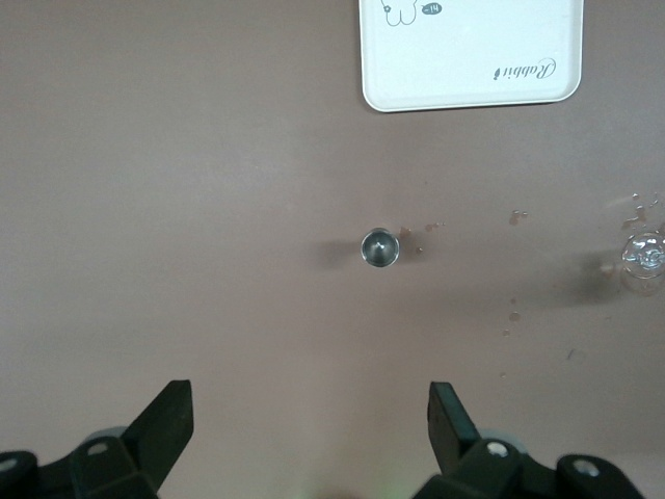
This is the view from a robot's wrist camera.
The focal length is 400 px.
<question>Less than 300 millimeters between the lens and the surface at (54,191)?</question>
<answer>Nope.</answer>
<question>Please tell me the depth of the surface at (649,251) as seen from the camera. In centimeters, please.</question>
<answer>About 60.2 centimeters from the camera.</answer>
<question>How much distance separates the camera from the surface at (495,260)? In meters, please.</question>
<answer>It's roughly 0.617 meters from the lens.</answer>
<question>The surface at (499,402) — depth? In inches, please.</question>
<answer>Close to 25.5 inches.</answer>
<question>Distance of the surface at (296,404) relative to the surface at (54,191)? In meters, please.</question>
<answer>Estimated: 0.518 meters.</answer>
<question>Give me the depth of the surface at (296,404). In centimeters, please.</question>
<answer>66.7 centimeters.</answer>
